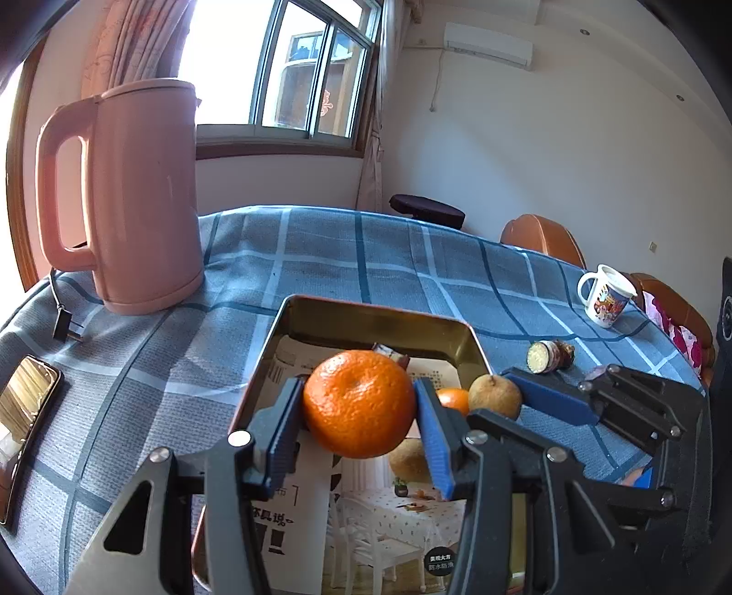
From the camera's view, relative to the pink kettle, the tan round fruit at (492,391) is on the right.
The way the large orange at (359,403) must go, vertically in the frame, to land at the pink kettle is up.
Relative to the large orange at (359,403), the tan round fruit at (492,391) is on the right in the image.
the depth move for the large orange at (359,403) to reach the pink kettle, relative to the camera, is farther
Vertical direction of the tan round fruit at (492,391) from the pink kettle in the frame: down
